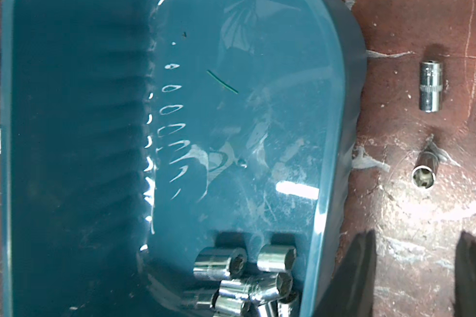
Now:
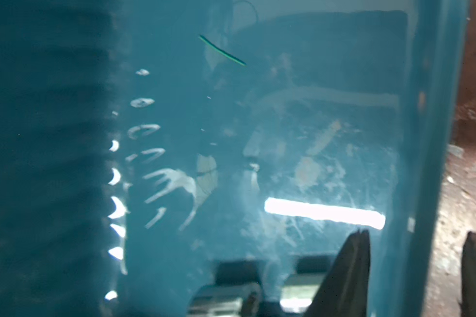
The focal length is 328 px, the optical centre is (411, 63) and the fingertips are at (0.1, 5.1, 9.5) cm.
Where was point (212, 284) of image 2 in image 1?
[213, 246]
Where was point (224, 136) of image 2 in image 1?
[224, 141]
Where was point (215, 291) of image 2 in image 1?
[214, 251]
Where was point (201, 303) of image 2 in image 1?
[203, 259]
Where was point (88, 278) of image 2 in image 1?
[129, 235]
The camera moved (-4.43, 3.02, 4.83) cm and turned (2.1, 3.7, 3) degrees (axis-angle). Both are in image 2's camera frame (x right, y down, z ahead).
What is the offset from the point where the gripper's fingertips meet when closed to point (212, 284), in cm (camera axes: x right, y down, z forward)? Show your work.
Match in image 1: (213, 246)
Lens distortion: small
Corrected for the turn = (213, 246) rotated by (-2.1, -3.7, -3) degrees = (189, 282)
Disparity in x = 189 - 212 = -23 px
Pixels from centre = 189 - 411 = -222 px
Depth = (focal length * move right - pixels from centre * move ahead) / disparity = (328 * (-4.43) - (-222) * 4.83) / (-23) = (-1453.04 - (-1072.26)) / (-23) = -380.78 / (-23) = 16.6 cm
Right of the camera ~ -10.1 cm
Down from the camera ~ 10.5 cm
Offset = (right, down, depth) - fingertips = (-10.1, 10.5, 16.6) - (0.1, 5.1, 9.5) = (-10.2, 5.4, 7.1) cm
If I closed now, would that point be between the fingertips? no
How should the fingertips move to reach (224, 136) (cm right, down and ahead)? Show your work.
Match in image 1: (224, 141)
Lens distortion: small, but non-square pixels can throw off triangulation
Depth by eye ~ 15.2 cm
Right of the camera ~ -8.7 cm
Down from the camera ~ 3.2 cm
Offset = (right, down, depth) - fingertips = (-8.7, 3.2, 15.2) - (0.1, 5.1, 9.5) = (-8.8, -1.9, 5.7) cm
If I closed now, would that point be between the fingertips? no
